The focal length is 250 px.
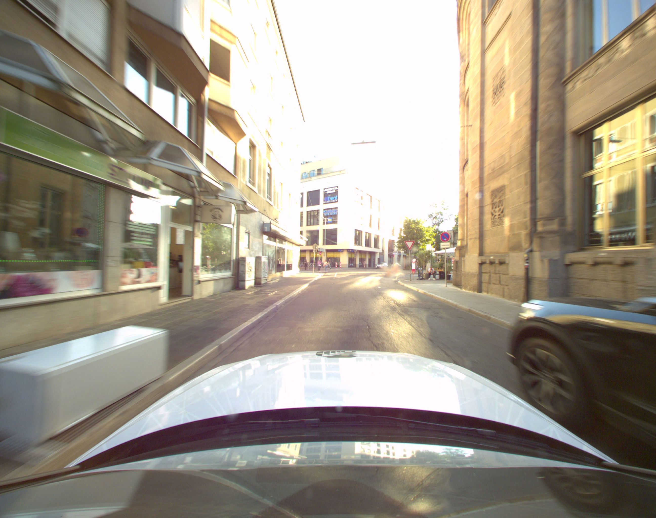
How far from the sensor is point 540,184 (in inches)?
317

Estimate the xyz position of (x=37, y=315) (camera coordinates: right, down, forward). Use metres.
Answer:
(-4.72, 0.91, 3.93)

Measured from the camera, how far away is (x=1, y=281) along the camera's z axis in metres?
3.55

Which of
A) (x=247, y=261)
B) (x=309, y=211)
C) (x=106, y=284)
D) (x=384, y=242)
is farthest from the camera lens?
(x=384, y=242)

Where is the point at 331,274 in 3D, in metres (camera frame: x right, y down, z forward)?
(-0.11, 1.83, 27.24)

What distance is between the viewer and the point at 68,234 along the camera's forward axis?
22.1ft

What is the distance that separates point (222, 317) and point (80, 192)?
4456 millimetres

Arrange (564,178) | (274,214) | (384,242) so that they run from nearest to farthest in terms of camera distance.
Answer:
(564,178) → (274,214) → (384,242)

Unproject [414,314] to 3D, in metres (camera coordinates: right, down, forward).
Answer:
(2.29, 1.58, 6.85)

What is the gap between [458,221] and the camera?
15.5m

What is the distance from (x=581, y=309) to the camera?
214 centimetres

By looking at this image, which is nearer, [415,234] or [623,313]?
[623,313]

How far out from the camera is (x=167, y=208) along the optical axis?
6.90 meters

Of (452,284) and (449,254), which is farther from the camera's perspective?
(449,254)

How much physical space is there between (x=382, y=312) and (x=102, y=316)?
20.9ft

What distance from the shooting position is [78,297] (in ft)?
14.8

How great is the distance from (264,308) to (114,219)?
13.4ft

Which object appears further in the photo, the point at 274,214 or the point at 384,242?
the point at 384,242

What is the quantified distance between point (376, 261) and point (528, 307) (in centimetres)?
6153

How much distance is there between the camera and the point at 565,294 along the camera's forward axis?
2.68 m

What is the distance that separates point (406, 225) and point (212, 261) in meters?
39.6

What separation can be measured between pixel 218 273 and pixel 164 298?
9.78ft

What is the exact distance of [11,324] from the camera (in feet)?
11.8
